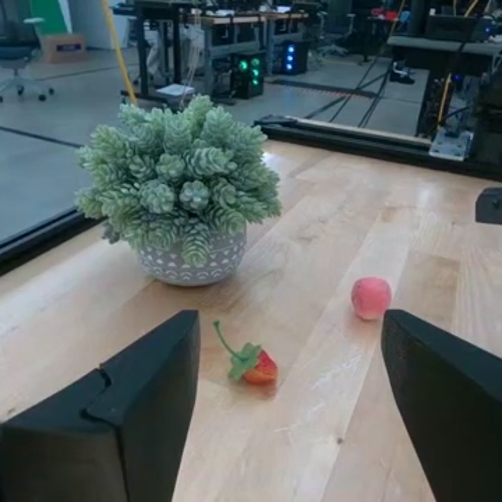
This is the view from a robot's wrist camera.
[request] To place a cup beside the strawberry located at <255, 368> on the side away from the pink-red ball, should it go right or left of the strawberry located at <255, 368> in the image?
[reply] left
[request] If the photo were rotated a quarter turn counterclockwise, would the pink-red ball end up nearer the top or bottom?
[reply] top
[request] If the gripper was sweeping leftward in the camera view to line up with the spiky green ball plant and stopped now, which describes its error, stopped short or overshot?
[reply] stopped short
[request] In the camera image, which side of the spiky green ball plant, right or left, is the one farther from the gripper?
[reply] left
